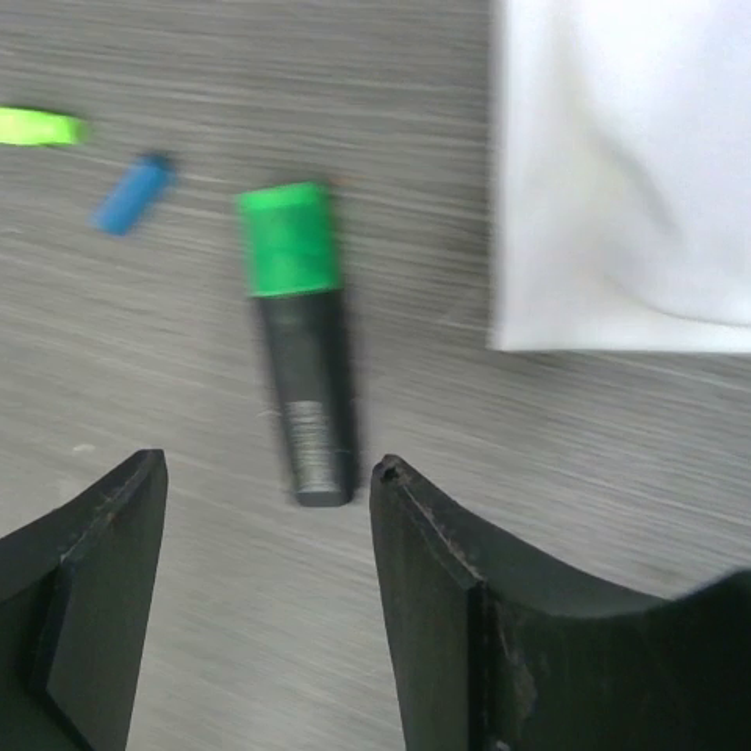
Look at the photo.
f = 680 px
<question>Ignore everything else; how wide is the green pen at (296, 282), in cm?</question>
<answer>2.6 centimeters</answer>
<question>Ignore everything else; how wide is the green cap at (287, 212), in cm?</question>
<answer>2.7 centimeters</answer>
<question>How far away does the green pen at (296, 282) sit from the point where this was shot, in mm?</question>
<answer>210 millimeters</answer>
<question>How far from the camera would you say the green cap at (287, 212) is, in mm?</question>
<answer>206 millimeters</answer>
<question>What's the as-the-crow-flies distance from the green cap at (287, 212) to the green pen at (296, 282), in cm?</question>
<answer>2.1 centimeters</answer>
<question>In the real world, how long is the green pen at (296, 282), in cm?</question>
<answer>10.6 centimeters</answer>
